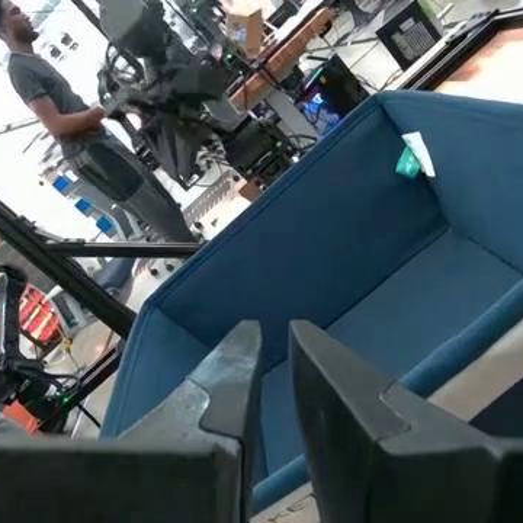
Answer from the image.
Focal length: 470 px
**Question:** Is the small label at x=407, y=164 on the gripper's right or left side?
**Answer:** Right.

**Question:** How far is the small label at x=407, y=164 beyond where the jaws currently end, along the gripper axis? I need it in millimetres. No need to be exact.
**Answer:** 286mm.

